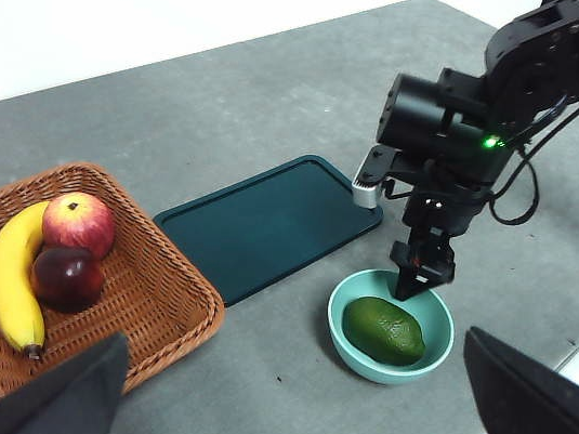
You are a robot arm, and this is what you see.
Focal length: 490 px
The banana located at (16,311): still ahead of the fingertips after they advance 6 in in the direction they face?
yes
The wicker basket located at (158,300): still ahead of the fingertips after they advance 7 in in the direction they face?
yes
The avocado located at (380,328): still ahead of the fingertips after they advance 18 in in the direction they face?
no
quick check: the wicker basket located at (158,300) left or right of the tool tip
left
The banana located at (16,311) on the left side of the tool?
yes
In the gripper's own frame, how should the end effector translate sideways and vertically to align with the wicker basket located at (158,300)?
14.6 cm to the left, then 18.1 cm down
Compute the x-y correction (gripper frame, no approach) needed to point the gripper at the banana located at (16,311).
25.6 cm to the left, then 15.8 cm down
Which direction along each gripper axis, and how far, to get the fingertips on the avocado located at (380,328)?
7.8 cm to the right, then 18.7 cm down, then 30.4 cm forward
